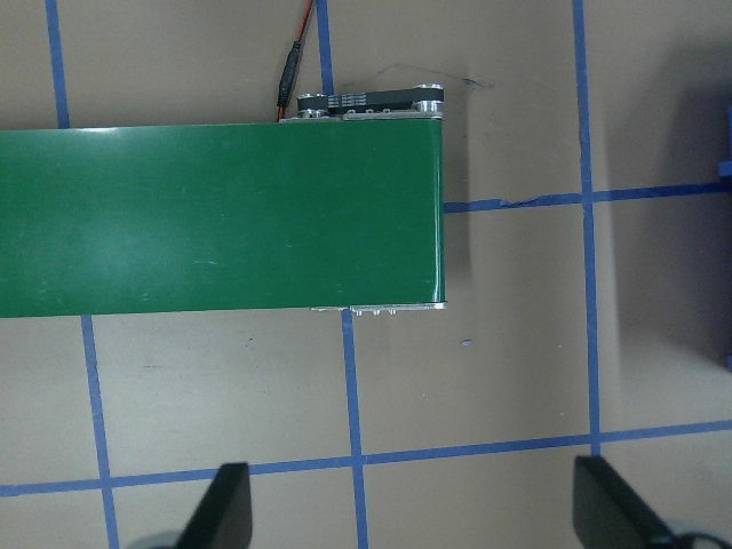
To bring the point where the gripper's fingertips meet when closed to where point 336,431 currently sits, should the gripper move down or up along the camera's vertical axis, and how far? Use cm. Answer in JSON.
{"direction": "down", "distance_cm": 9.7}

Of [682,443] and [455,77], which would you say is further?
[682,443]

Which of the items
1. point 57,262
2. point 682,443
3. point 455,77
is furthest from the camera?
point 682,443

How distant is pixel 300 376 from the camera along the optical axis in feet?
1.671

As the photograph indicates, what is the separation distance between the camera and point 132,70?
476 mm

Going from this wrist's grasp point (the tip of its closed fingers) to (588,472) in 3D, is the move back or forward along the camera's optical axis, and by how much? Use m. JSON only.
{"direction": "back", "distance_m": 0.025}

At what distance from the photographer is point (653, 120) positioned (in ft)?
1.643

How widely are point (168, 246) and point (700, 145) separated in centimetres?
49.6

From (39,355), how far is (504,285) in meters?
0.446

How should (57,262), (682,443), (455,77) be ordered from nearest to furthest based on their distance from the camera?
(57,262), (455,77), (682,443)

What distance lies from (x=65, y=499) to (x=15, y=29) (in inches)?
17.38

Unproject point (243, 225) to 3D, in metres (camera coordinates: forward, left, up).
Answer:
(0.428, 0.105, 0.037)

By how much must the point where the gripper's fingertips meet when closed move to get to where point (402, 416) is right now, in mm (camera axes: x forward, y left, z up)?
(358, -18, -83)

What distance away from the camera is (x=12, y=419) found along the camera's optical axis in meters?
0.500

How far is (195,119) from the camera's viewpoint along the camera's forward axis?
48.2 centimetres

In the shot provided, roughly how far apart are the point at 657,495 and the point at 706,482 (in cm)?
5.3

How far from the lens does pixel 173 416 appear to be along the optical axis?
20.00 inches

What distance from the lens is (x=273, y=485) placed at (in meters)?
0.519

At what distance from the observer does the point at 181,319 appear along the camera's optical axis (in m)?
0.499

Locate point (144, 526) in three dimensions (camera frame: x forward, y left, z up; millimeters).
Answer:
(517, 224, -251)

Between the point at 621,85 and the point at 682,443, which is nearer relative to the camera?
the point at 621,85

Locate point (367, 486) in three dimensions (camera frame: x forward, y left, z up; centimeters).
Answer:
(52.3, 0.5, -21.3)

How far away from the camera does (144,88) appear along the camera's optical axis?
1.568 ft

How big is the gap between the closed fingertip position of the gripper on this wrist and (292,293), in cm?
28.7

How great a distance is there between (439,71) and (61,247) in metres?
0.359

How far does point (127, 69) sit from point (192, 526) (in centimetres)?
47.1
